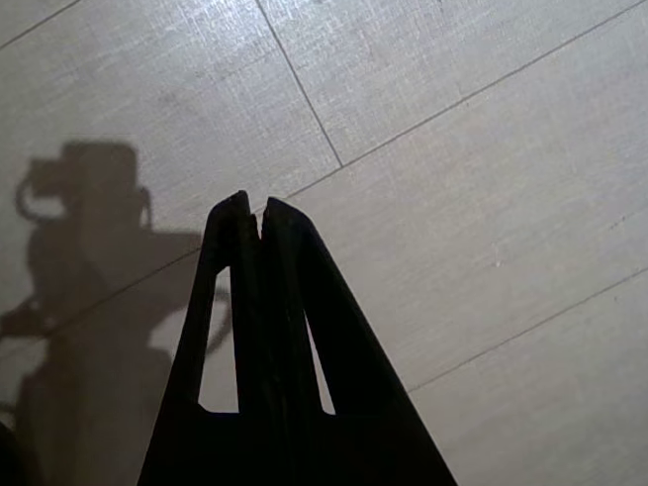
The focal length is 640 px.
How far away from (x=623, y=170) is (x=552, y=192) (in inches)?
2.26

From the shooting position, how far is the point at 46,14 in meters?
0.414

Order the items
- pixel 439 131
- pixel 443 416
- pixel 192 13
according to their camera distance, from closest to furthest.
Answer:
pixel 192 13
pixel 439 131
pixel 443 416

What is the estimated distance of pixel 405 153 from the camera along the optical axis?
497mm

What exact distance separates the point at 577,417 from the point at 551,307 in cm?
11.0

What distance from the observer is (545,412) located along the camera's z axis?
1.935 ft

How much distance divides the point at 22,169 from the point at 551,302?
431 mm

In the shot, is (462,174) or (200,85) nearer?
(200,85)

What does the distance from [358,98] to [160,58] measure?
146 millimetres

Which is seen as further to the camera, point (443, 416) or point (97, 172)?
point (443, 416)

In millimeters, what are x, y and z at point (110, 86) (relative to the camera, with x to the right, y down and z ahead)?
(-152, -112, 437)

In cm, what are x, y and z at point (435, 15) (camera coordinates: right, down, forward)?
(7.7, -16.2, 47.3)

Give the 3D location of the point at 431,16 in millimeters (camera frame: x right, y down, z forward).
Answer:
(74, -161, 473)

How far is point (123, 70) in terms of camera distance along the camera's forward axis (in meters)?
0.436

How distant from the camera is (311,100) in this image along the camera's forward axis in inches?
18.53

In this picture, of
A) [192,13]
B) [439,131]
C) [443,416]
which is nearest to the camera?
[192,13]

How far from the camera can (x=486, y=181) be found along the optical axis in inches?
20.37

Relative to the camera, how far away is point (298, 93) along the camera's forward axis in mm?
467

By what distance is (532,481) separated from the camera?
0.609 metres

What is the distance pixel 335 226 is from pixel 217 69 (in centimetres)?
14.8

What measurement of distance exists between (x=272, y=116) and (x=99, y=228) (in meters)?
0.153

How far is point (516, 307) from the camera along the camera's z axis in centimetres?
55.4

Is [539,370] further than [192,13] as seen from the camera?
Yes
